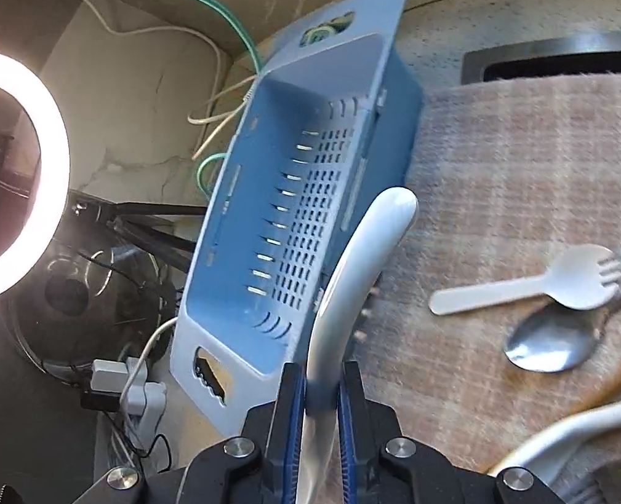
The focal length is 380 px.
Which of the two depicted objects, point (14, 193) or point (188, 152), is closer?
point (14, 193)

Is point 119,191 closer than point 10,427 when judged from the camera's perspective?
Yes

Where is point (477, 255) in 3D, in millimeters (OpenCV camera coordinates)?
(96, 1, 204)

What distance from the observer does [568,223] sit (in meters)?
0.167

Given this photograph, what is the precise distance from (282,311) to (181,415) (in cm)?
25.5

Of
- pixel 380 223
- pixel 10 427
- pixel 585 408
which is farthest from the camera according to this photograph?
pixel 10 427

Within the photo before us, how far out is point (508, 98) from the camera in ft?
0.686

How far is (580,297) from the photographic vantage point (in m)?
0.150

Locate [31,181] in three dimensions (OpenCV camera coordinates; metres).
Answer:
(-0.304, -0.082, 0.330)

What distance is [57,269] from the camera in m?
0.555

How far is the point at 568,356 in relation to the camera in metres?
0.147

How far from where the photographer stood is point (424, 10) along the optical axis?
339 mm

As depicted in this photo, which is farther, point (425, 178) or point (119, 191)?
point (119, 191)

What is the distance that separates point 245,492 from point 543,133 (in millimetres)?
229

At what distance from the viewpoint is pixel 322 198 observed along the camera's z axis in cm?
35.6

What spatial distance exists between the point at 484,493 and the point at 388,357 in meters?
0.166

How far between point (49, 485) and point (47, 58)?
80.8 cm

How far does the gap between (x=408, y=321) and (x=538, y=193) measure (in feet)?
0.360

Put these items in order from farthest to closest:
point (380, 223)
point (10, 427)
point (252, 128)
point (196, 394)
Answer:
point (10, 427) > point (252, 128) > point (196, 394) > point (380, 223)

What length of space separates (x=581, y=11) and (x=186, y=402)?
0.619 m

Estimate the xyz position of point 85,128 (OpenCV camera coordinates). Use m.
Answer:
(-0.304, -0.171, 0.432)

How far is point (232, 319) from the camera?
36.8cm

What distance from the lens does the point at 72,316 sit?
1.719ft
